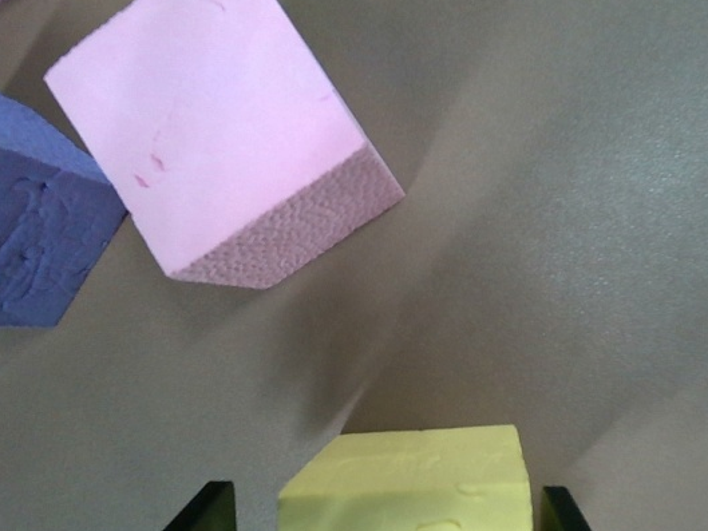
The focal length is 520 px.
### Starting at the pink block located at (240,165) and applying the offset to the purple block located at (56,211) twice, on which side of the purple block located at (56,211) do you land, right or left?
left

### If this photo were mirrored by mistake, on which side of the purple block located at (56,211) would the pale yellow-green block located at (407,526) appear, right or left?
left

